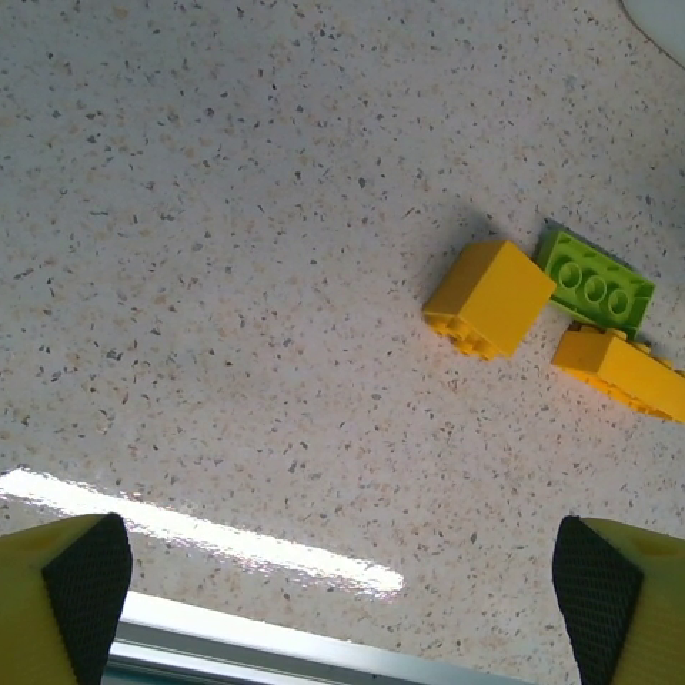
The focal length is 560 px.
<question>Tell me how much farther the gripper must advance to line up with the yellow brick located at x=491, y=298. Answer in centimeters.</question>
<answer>Approximately 14.0 cm.</answer>
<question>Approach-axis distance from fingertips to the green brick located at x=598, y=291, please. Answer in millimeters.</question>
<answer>Approximately 182 mm.</answer>
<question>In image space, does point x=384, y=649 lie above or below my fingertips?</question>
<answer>Below.</answer>
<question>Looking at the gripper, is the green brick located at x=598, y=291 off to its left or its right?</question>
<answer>Right.</answer>
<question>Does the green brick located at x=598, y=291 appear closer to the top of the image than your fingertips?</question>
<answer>Yes.</answer>
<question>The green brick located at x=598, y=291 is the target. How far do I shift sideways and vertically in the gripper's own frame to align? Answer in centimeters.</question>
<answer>Right 12.3 cm; down 2.7 cm.</answer>
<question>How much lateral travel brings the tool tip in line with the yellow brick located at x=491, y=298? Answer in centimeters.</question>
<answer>Right 5.9 cm.</answer>
